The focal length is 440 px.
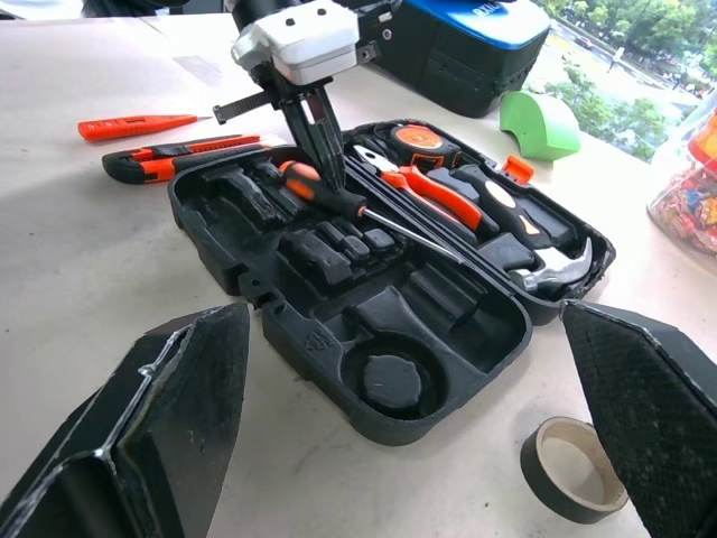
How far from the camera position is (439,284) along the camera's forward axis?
0.302 meters

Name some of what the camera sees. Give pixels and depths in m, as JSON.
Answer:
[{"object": "tape roll", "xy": [573, 471], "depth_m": 0.239}, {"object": "held screwdriver", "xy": [337, 197], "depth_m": 0.329}]

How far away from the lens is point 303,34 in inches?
9.31

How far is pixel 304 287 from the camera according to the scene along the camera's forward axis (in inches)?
11.17

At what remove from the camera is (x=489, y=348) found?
27.9cm

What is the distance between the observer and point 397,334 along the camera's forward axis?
255 mm

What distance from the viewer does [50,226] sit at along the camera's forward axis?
0.957 ft

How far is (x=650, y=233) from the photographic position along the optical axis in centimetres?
45.0

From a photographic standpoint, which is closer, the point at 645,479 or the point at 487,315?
the point at 645,479

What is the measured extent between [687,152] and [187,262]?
489mm

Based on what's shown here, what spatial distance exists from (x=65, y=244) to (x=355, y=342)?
0.199m

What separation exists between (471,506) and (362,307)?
118mm

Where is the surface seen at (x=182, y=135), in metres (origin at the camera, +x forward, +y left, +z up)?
(0.400, 0.155, 0.124)

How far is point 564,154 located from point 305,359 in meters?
0.416

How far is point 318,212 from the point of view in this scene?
0.336 meters

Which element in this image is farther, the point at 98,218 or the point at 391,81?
the point at 391,81

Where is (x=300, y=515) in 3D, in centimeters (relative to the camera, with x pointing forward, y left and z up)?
(19.9, 2.3, -11.1)

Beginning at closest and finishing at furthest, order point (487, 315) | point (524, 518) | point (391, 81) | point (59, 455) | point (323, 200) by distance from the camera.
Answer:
point (59, 455), point (524, 518), point (487, 315), point (323, 200), point (391, 81)
